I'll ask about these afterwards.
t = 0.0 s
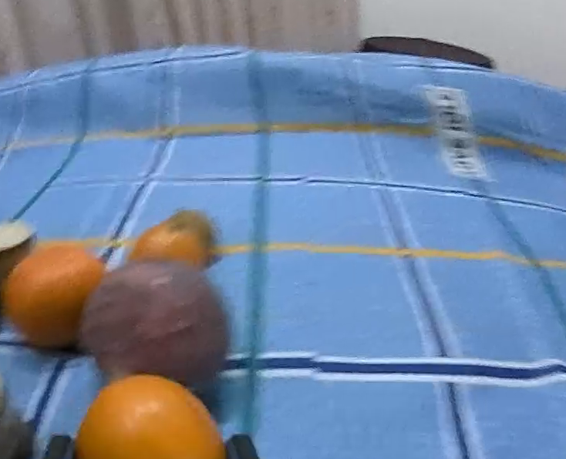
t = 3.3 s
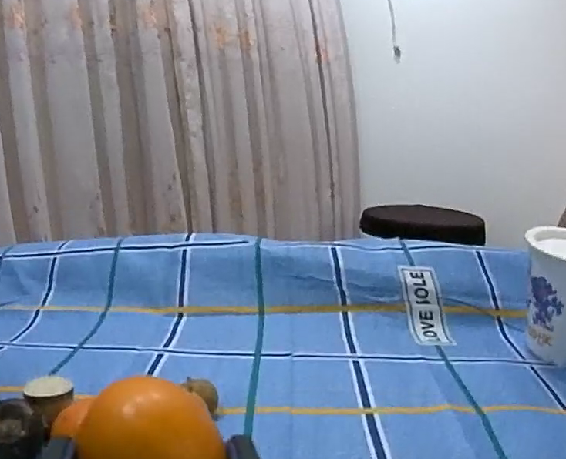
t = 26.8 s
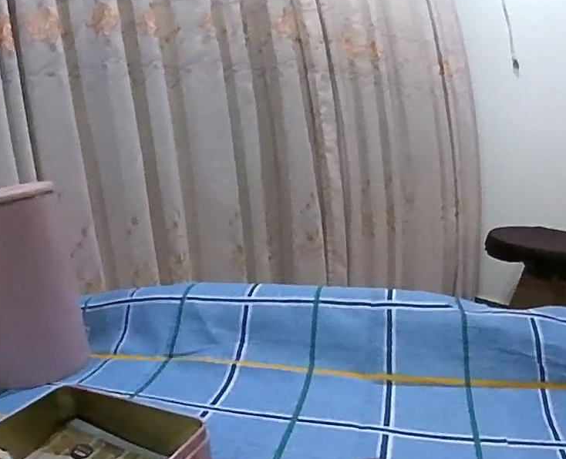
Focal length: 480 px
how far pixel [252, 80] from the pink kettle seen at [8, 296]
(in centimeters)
117.0 cm.
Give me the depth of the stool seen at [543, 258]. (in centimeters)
183.6 cm.
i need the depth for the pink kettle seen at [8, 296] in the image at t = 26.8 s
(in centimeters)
41.9 cm.
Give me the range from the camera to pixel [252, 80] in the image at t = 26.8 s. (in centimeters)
144.1 cm.
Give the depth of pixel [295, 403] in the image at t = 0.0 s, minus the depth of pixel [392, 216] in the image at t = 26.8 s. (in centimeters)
-183.8 cm.
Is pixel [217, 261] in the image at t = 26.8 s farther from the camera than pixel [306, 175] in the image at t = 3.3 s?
No.
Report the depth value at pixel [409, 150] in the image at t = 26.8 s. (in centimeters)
209.8 cm.
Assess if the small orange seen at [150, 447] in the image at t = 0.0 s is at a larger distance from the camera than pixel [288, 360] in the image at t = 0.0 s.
No.
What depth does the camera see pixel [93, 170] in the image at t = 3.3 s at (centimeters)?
133.7 cm.
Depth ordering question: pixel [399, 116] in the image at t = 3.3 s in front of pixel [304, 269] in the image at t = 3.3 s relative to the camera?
No.
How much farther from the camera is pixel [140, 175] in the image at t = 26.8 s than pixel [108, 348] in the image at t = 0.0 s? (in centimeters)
103.1 cm.
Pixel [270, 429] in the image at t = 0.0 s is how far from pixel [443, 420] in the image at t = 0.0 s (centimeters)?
6.2 cm.
